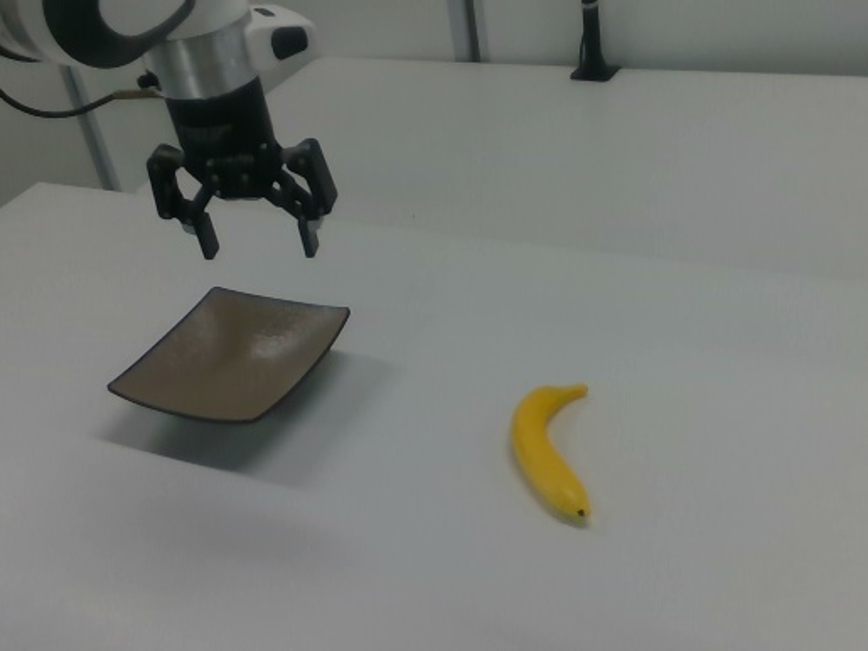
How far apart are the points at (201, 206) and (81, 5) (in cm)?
24.5
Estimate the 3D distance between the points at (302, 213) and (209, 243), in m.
0.101
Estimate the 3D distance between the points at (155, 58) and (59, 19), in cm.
11.6
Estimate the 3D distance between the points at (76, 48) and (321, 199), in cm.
24.3
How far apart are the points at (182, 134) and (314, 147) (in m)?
0.104
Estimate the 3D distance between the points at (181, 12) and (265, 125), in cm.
13.5
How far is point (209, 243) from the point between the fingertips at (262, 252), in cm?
4.6
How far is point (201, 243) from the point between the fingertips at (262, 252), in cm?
5.2
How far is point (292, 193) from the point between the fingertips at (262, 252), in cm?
6.7
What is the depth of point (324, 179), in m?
0.850
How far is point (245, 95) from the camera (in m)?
0.783
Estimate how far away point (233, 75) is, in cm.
76.1
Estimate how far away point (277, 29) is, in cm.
77.9
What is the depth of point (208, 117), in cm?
77.8
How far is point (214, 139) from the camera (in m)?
0.789
